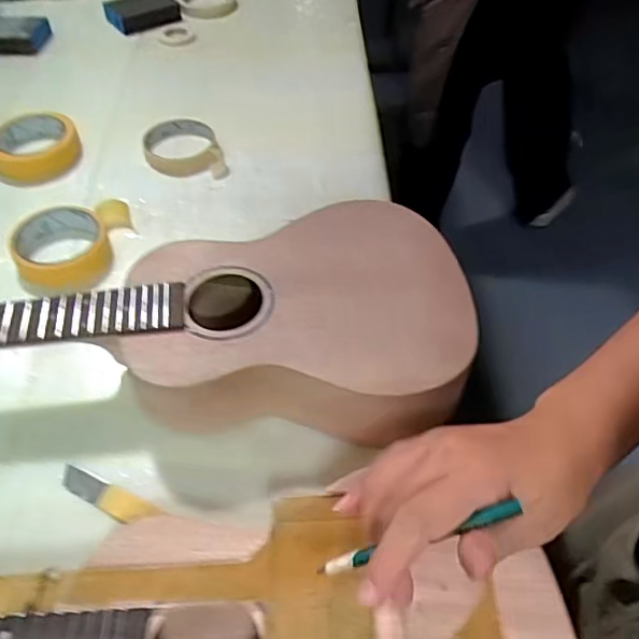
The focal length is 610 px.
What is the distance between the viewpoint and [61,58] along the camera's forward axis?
85.1 cm

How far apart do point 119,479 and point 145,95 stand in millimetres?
609

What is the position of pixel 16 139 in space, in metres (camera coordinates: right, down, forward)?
(-0.358, -0.213, 0.711)

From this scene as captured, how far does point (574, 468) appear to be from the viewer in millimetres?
303

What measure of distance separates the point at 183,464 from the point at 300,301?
5.95 inches

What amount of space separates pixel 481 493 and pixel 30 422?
35.7 centimetres

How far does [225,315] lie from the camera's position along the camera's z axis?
0.544 meters

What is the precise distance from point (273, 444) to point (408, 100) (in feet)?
3.002

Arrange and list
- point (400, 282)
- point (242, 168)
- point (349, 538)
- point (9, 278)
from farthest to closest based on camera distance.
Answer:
point (242, 168) > point (9, 278) > point (400, 282) > point (349, 538)

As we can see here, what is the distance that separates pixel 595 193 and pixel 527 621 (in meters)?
1.538

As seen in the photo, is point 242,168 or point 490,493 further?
point 242,168

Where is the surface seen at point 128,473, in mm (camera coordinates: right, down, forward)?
(-141, 114, 449)

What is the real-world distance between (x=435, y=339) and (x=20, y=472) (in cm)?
32.3

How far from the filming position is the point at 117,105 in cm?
86.2

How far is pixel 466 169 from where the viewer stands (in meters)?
1.442

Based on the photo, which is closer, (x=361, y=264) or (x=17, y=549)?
(x=17, y=549)

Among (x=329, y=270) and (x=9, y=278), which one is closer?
(x=329, y=270)

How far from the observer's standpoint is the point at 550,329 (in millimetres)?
1618

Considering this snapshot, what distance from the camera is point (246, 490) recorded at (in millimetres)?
444

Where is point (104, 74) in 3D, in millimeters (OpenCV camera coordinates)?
(-305, -348, 858)

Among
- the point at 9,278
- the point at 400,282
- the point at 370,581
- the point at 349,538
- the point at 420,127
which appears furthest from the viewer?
the point at 420,127

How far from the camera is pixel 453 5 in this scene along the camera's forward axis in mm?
996

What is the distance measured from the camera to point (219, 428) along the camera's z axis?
0.468 metres
